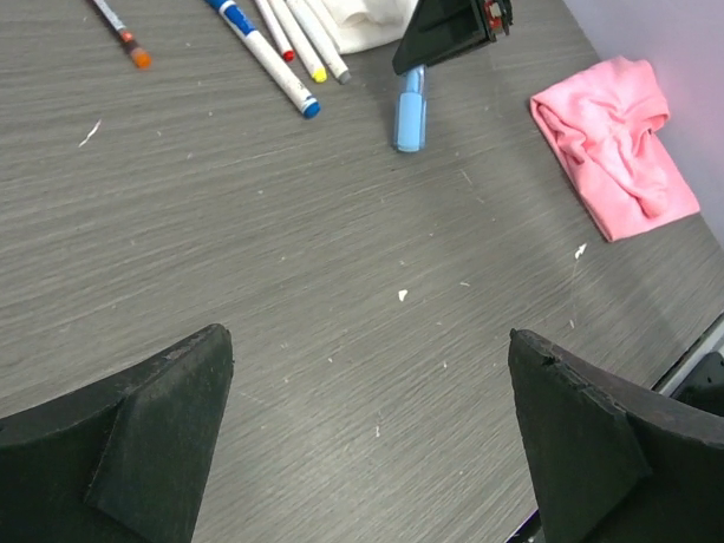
Can you estimate how far the dark red pen seen at x=115, y=21 is from the table seen at x=232, y=248? Use meters. Round it. 0.18 m
What is the depth value of the table seen at x=232, y=248? Use meters. Round it. 0.35 m
Does the gap between the lens and the dark red pen seen at x=115, y=21 exceed 0.8 m? (Y/N) N
Find the distance between the spot at x=202, y=200 and the spot at x=7, y=392. Use meters. Round it. 0.16 m
What distance is the spot at x=183, y=71 from the camera at? Use meters. Round it. 0.38 m
